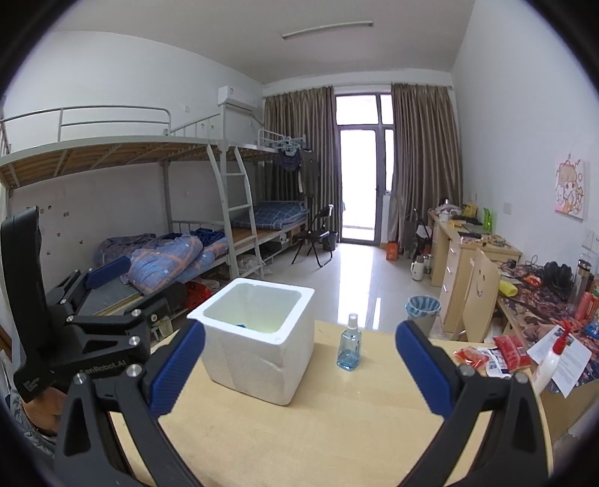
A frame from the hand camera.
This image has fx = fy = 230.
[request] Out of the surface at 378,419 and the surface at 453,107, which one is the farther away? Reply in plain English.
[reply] The farther one is the surface at 453,107.
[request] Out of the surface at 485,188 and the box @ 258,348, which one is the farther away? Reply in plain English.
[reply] The farther one is the surface at 485,188.
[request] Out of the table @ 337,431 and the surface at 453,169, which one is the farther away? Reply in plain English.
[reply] The farther one is the surface at 453,169.
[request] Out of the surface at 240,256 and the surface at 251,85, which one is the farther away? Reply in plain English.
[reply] The farther one is the surface at 251,85.
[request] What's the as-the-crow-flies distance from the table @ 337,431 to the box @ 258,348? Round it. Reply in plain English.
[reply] 0.2 metres or so.
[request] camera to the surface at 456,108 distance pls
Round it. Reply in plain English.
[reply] 2.3 metres, roughly.
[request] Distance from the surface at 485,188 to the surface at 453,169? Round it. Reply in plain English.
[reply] My estimate is 1.0 metres.
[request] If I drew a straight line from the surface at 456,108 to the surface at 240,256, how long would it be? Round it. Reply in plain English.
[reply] Approximately 3.8 metres.
